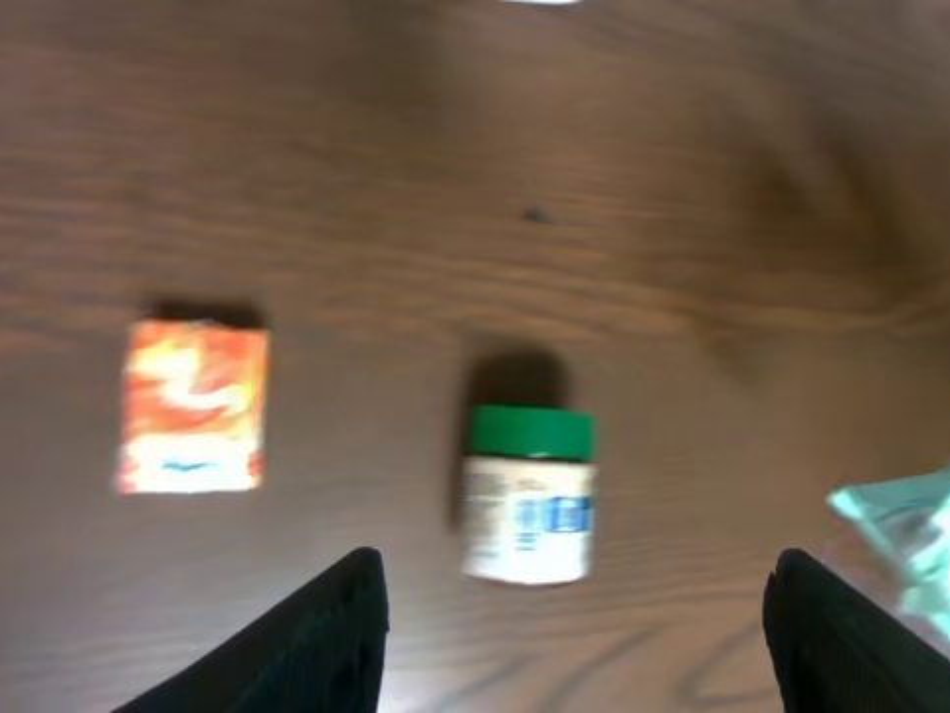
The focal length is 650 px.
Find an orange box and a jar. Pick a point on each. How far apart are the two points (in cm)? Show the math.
Orange box: pixel (196, 405), depth ≈ 28.4 cm
Jar: pixel (527, 498), depth ≈ 30.3 cm
Offset across the image ≈ 15.2 cm
Depth offset = 30.3 - 28.4 = 1.9 cm
Distance = √(offset across the image² + depth offset²) = √(15.2² + 1.9²) = 15.3 cm
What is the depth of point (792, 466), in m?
0.450
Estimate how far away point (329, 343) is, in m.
0.335
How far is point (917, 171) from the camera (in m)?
0.532
